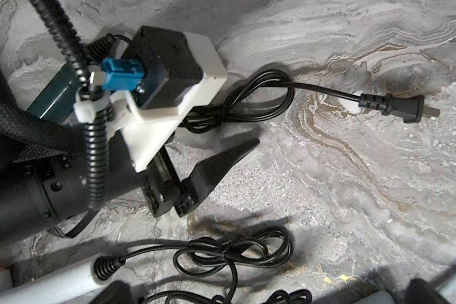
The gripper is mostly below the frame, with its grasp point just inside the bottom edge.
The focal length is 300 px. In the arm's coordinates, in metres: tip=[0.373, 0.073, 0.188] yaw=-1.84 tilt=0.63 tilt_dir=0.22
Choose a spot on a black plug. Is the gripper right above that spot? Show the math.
Black plug: pixel (405, 107)
Going straight down, the gripper lands at: (336, 207)
Error right in the picture ≈ 0.057 m
Error up in the picture ≈ 0.079 m
Picture right, in the arm's axes = (cos(yaw), sin(yaw)) = (cos(-1.84), sin(-1.84)) = (-0.266, -0.964)
Picture up, in the arm's axes = (-sin(yaw), cos(yaw)) = (0.964, -0.266)
Move = error right × picture right + error up × picture up = 0.057 × (-0.266, -0.964) + 0.079 × (0.964, -0.266) = (0.061, -0.076) m
Target = tip + move = (0.373, 0.073) + (0.061, -0.076) = (0.434, -0.003) m
Length of the move = √(0.061² + (-0.076)²) = 0.097 m
Lined up (within 0.02 m)? 0.097 ≥ 0.02, so no
